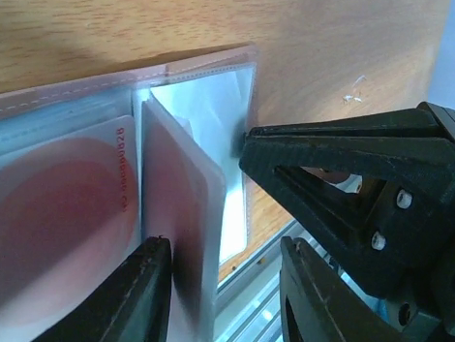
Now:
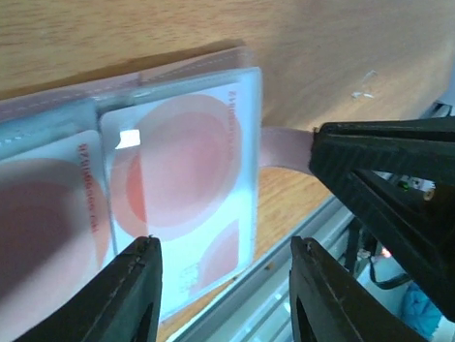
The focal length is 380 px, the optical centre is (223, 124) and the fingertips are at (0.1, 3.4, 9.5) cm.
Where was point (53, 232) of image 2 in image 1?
[92, 208]
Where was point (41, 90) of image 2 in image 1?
[83, 77]
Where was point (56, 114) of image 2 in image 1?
[98, 99]
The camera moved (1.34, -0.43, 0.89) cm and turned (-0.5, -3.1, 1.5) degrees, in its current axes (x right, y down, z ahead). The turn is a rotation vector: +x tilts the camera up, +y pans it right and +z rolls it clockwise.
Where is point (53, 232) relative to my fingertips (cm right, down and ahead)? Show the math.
In image 1: (92, 208)
Lens distortion: small
Corrected for the turn = (92, 208) rotated by (0.5, 3.1, -1.5) degrees = (117, 206)
Disparity in x = 117 - 53 = 64 px
Pixels from centre = 117 - 223 = -106 px
Depth = (focal length * move right - pixels from centre * move ahead) / disparity = (380 * 1.34 - (-106) * 0.89) / 64 = (509.2 - (-94.34)) / 64 = 603.54 / 64 = 9.4 cm
Right of the camera = (x - centre x) * depth / focal length = (53 - 223) * 9.4 / 380 = -4.2 cm
Down from the camera = (y - centre y) * depth / focal length = (232 - 124) * 9.4 / 380 = 2.7 cm
From the fingertips = (right, down, depth) - fingertips = (-4.2, 2.7, 9.4) - (0.1, 3.4, 9.5) = (-4.3, -0.7, -0.1) cm
If I closed now, would that point be between the fingertips? maybe
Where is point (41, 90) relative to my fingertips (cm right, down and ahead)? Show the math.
In image 1: (83, 77)
Lens distortion: small
Corrected for the turn = (83, 77) rotated by (0.5, 3.1, -1.5) degrees = (105, 78)
Disparity in x = 105 - 41 = 64 px
Pixels from centre = 105 - 223 = -118 px
Depth = (focal length * move right - pixels from centre * move ahead) / disparity = (380 * 1.34 - (-118) * 0.89) / 64 = (509.2 - (-105.02)) / 64 = 614.22 / 64 = 9.6 cm
Right of the camera = (x - centre x) * depth / focal length = (41 - 223) * 9.6 / 380 = -4.6 cm
Down from the camera = (y - centre y) * depth / focal length = (90 - 124) * 9.6 / 380 = -0.9 cm
From the fingertips = (right, down, depth) - fingertips = (-4.6, -0.9, 9.6) - (0.1, 3.4, 9.5) = (-4.7, -4.3, 0.1) cm
If I closed now, would that point be between the fingertips? no
